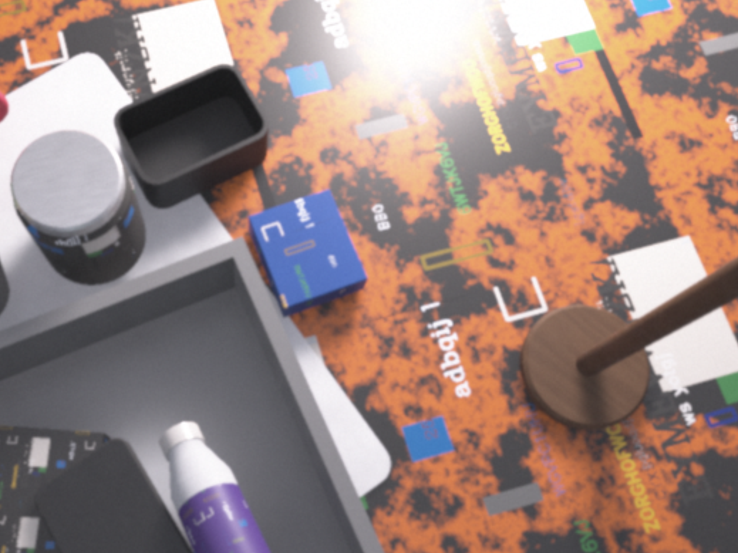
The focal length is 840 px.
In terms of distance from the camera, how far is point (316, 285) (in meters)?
0.653

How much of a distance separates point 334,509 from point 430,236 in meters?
0.239

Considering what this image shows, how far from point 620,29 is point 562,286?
0.259 metres

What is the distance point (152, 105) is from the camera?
0.674m

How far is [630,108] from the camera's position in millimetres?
775

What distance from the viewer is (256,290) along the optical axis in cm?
59.6

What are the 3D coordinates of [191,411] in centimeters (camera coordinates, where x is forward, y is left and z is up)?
(63.2, 13.7, -10.4)

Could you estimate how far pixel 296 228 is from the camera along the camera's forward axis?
2.186ft

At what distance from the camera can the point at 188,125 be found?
71.0cm

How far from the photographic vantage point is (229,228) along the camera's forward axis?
0.689 meters

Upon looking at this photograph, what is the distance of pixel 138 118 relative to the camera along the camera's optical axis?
67.9 centimetres

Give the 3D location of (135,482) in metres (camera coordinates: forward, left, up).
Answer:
(0.560, 0.160, -0.142)

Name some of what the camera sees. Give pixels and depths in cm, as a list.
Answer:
- bottle (222, 532): 52.2 cm
